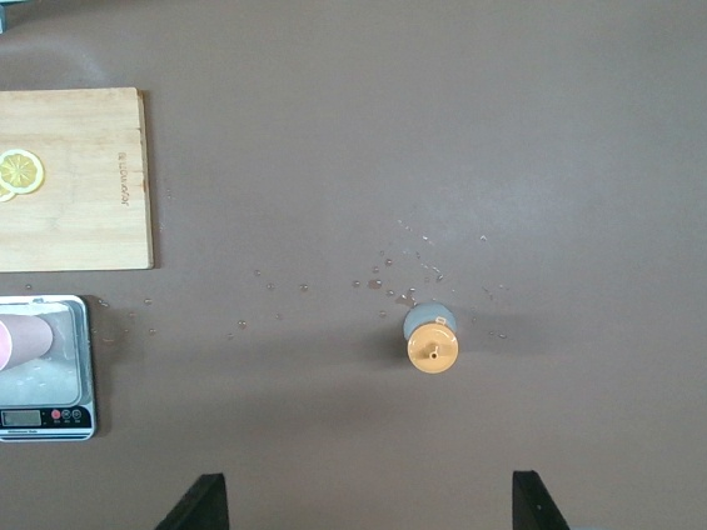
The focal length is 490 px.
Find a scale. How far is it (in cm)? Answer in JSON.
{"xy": [48, 390], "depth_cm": 64.9}
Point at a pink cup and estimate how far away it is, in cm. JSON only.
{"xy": [26, 336], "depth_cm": 59.0}
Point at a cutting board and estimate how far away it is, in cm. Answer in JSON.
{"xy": [84, 221], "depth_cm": 65.0}
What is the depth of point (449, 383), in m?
0.671
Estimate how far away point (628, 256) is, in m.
0.649
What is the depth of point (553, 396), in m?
0.668
